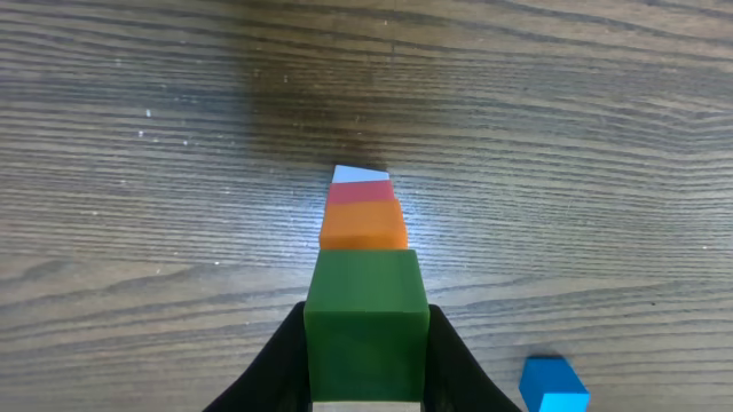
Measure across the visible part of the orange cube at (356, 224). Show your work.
Physical size ≈ 2.5 cm
Endpoints: (323, 224), (404, 224)
Apparent size = 404 - 323 = 81 px
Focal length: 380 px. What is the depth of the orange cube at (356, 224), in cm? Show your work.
Depth = focal length * physical size / apparent size = 380 * 2.5 / 81 = 11.7 cm
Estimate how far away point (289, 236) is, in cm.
19.4
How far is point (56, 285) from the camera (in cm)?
20.3
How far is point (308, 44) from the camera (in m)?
0.161
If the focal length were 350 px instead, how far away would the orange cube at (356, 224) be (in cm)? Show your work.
Depth = focal length * physical size / apparent size = 350 * 2.5 / 81 = 10.8 cm
